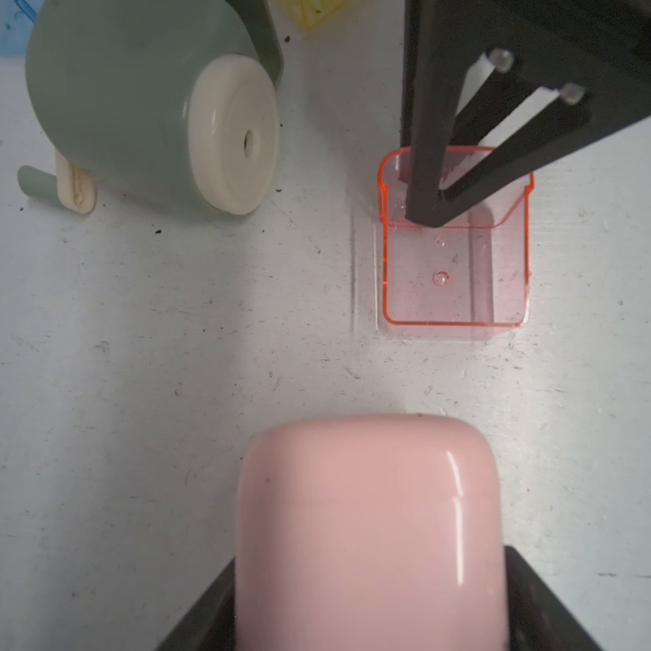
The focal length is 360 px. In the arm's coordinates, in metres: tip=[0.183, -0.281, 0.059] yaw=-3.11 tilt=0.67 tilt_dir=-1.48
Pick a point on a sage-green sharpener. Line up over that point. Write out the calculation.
Sage-green sharpener: pixel (144, 101)
Going straight down, the gripper lands at: (360, 556)
Offset right in the picture ≈ -0.068 m
Offset up in the picture ≈ 0.127 m
Picture right, in the arm's axes = (cos(yaw), sin(yaw)) = (cos(-3.11), sin(-3.11)) = (-1.000, -0.032)
Picture up, in the arm's axes = (-sin(yaw), cos(yaw)) = (0.032, -1.000)
Move = offset right × picture right + offset up × picture up = -0.068 × (-1.000, -0.032) + 0.127 × (0.032, -1.000) = (0.072, -0.125) m
New position = tip + move = (0.183, -0.281) + (0.072, -0.125) = (0.255, -0.406) m
Distance to move = √(0.072² + (-0.125)²) = 0.144 m
Lined up before the move (within 0.02 m)? 0.144 ≥ 0.02, so no
